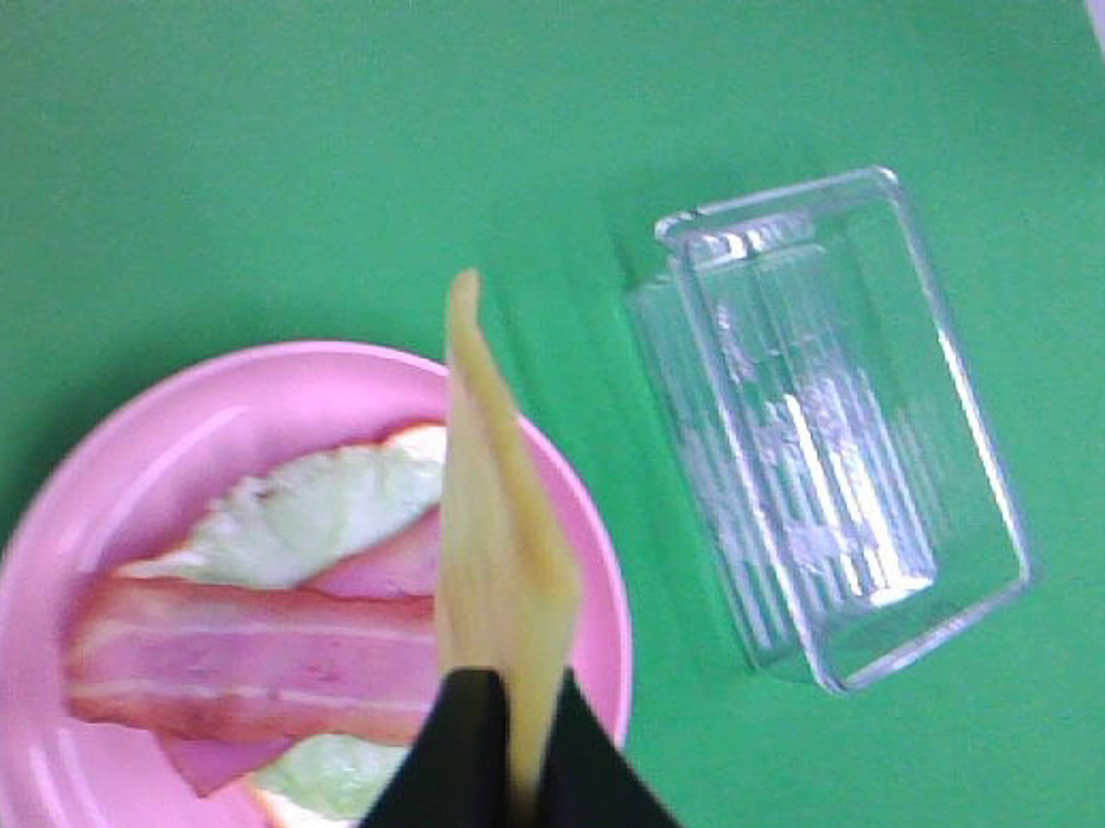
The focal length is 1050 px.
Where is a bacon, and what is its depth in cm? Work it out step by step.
Pixel: (171, 656)
Edges: (247, 739), (258, 593)
Size in pixels = √((258 − 247)² + (739 − 593)²) = 146 px
Physical size ≈ 4.3 cm
Distance from the camera = focal length × physical size / size in pixels = 1050 × 4.3 / 146 = 30.9 cm
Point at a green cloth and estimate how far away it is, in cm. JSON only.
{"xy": [86, 201], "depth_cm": 34.7}
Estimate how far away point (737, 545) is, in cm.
42.5
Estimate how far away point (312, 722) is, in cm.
31.9
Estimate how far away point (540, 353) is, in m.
0.418
